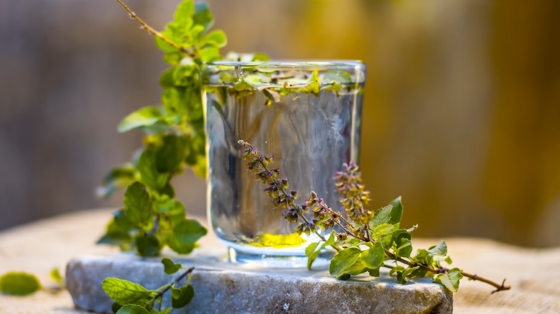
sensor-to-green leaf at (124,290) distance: 0.380 m
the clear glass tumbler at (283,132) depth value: 0.398 m
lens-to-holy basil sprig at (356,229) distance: 0.368 m
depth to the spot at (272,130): 0.399 m
